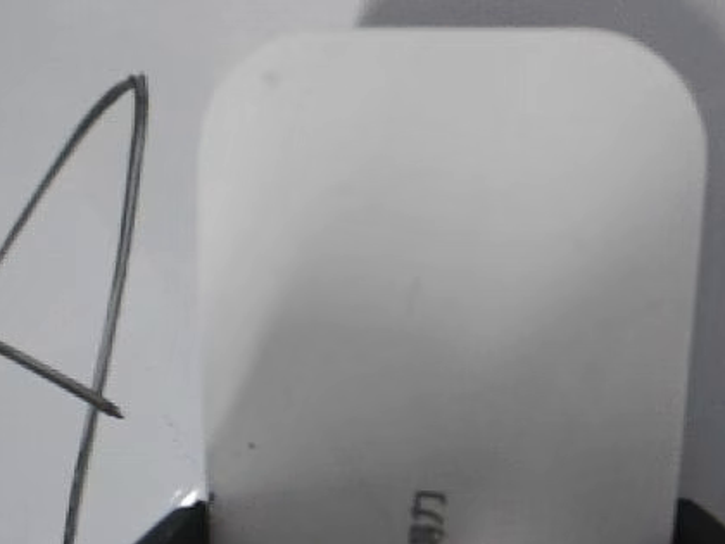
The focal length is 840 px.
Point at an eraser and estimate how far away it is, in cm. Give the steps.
Position in the image: (444, 398)
Edges: (206, 429), (682, 429)
Size in pixels = 682 - 206 = 476 px
Real size: about 6.0 cm
Distance from the camera = focal length * real size / size in pixels = 840 * 6.0 / 476 = 10.6 cm
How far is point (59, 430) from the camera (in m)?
0.16
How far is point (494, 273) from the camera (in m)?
0.10
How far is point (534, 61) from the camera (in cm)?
9.6
